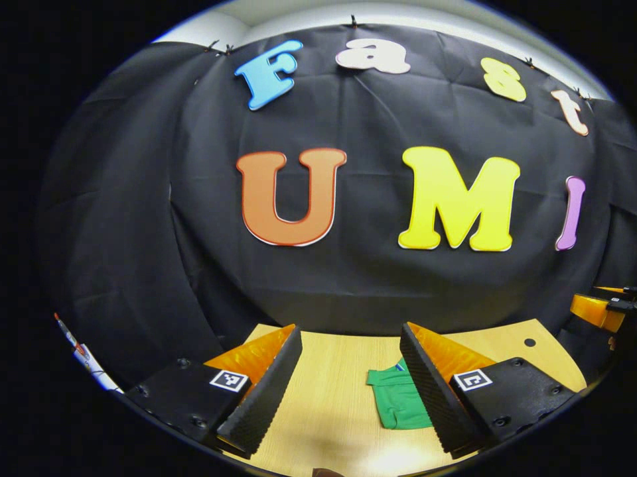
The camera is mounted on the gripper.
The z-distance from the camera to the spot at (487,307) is 0.442 m.
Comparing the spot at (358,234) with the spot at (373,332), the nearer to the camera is the spot at (358,234).
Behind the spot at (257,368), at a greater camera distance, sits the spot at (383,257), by 0.393 m.
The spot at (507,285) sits 0.410 m from the camera.
